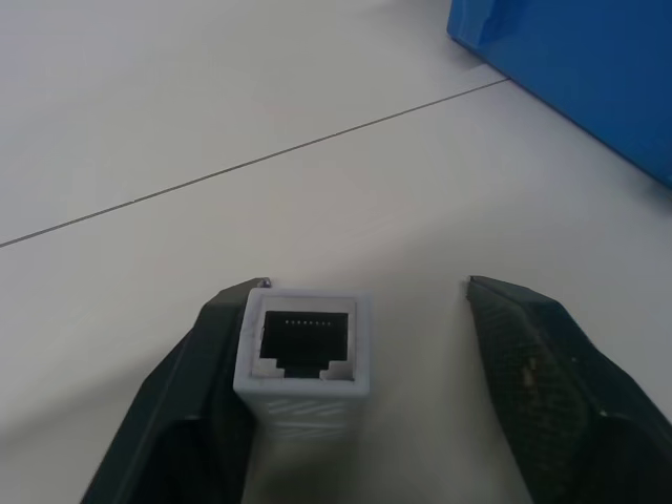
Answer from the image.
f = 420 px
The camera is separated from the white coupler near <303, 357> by 6.8 centimetres.
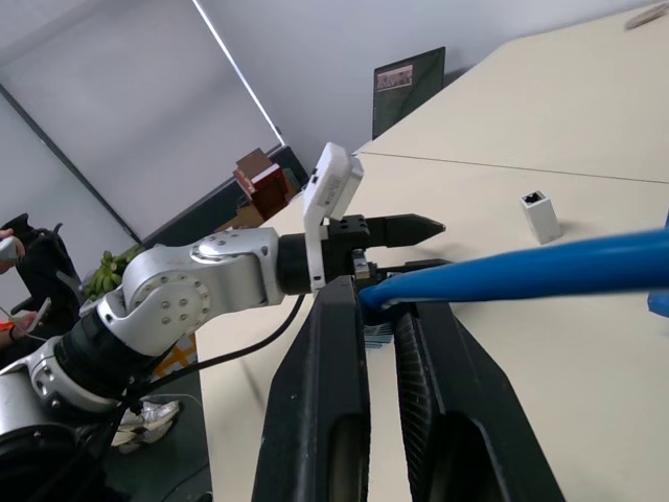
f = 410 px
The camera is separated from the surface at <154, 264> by 29.7 centimetres.
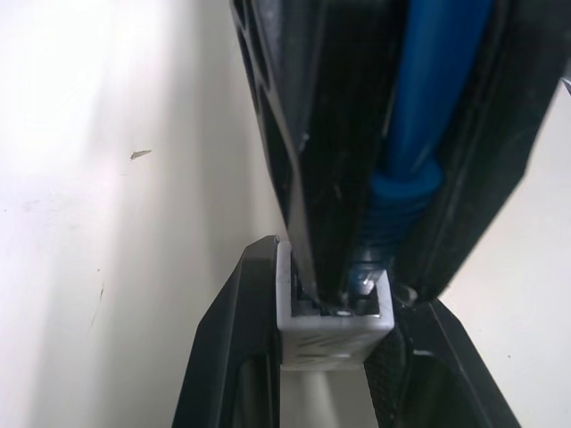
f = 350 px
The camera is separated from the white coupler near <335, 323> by 6.4 centimetres.
